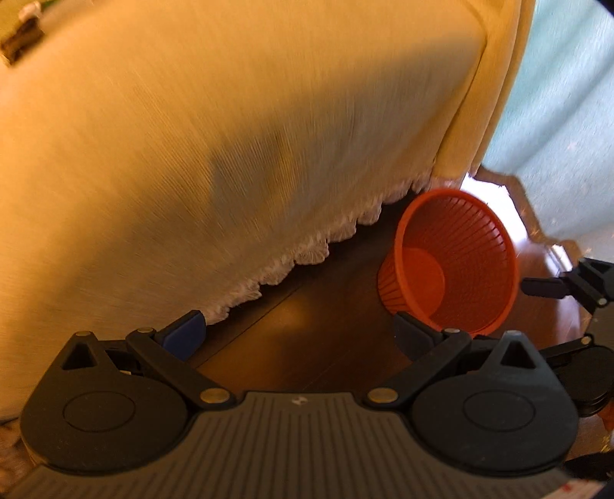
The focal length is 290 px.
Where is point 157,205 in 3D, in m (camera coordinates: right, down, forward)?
(-0.076, -0.027, 0.137)

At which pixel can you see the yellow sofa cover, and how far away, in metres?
(230, 134), 0.138 metres

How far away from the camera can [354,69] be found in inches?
6.01

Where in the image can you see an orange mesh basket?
[461,246]

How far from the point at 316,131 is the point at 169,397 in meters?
0.164

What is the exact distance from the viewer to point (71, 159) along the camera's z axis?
10.5 centimetres

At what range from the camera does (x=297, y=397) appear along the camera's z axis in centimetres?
6.2

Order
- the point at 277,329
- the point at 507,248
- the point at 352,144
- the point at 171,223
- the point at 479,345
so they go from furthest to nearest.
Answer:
the point at 277,329
the point at 507,248
the point at 352,144
the point at 171,223
the point at 479,345

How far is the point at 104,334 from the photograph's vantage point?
0.178 meters

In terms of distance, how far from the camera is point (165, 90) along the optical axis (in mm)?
117

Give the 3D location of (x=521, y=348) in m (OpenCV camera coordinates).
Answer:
(0.072, 0.030, 0.071)

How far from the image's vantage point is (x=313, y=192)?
9.02 inches

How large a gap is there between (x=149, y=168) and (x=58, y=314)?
112mm

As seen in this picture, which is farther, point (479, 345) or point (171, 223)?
point (171, 223)

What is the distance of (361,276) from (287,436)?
458 mm

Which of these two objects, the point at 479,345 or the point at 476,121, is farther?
the point at 476,121

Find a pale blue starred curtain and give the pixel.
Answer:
(568, 115)

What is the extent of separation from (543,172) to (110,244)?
66.0 centimetres

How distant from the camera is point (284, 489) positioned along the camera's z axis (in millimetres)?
37

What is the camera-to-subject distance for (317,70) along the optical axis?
0.473ft
